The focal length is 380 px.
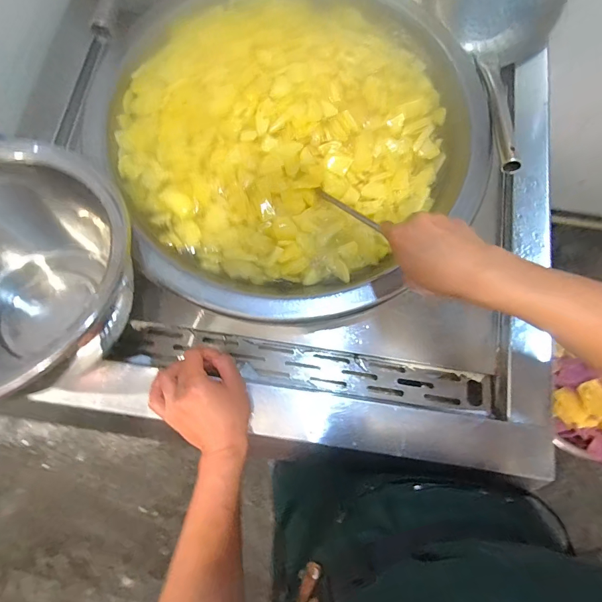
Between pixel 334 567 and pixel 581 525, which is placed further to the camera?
pixel 581 525

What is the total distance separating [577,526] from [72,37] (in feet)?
6.213

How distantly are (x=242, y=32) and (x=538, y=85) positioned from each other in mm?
473

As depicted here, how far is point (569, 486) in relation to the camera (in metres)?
1.305

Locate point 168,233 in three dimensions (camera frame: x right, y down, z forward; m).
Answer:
(-0.186, -0.097, 0.542)

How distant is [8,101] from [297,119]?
433mm

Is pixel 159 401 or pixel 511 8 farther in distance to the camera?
pixel 511 8

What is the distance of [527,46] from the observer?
23.30 inches

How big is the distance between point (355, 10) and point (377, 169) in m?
0.264

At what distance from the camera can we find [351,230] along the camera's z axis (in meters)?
0.549

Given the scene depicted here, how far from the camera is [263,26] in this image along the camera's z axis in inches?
22.82

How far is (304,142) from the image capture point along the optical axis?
0.579 m

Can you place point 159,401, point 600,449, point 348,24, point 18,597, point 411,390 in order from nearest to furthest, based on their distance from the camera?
1. point 159,401
2. point 411,390
3. point 348,24
4. point 600,449
5. point 18,597

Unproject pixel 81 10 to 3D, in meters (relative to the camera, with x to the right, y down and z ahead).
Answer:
(-0.358, -0.477, 0.622)

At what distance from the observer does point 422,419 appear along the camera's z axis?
46.5cm

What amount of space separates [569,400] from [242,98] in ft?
2.694

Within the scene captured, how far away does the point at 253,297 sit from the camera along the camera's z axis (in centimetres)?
54.3

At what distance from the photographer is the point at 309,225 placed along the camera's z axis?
559 millimetres

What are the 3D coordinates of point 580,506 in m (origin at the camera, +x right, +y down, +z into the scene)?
(0.957, 0.701, 1.280)

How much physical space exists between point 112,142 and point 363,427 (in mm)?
529

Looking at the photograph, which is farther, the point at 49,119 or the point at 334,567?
the point at 49,119

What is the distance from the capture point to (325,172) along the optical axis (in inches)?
22.95

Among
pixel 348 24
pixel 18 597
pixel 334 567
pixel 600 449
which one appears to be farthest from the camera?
pixel 18 597
